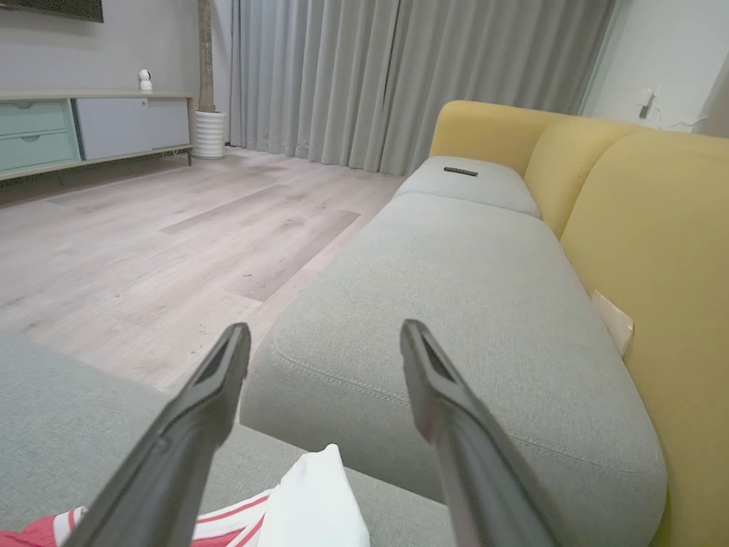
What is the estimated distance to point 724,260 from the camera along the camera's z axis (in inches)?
21.42

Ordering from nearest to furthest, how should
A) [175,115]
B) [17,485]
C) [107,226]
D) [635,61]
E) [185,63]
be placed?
[17,485] < [107,226] < [635,61] < [175,115] < [185,63]

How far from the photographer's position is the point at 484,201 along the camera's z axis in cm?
143.2

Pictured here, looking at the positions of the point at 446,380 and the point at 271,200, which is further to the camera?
the point at 271,200

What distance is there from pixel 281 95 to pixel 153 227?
8.025 feet

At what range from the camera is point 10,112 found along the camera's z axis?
1.545 metres

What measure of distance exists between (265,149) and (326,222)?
2.149 m

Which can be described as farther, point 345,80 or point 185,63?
point 345,80

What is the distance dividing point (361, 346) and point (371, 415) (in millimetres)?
95

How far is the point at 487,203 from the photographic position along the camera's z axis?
1.423m

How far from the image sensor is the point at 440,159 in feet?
7.405

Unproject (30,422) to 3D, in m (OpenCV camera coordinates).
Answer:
(-0.305, 0.136, 0.293)

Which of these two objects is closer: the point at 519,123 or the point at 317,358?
the point at 317,358

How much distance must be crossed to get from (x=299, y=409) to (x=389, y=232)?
1.853 ft

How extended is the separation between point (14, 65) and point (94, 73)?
0.510 meters

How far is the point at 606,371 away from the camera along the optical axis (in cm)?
57.7

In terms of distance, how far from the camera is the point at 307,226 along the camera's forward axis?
1.990 m

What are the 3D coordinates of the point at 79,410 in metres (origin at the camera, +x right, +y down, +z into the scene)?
(-0.275, 0.132, 0.320)

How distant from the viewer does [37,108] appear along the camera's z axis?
1.660 meters

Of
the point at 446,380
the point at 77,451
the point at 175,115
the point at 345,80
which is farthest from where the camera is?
the point at 345,80

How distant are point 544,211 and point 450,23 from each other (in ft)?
7.510

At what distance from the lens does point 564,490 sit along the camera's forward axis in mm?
432

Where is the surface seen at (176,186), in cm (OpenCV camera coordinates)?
(-119.9, -56.0, 231.1)
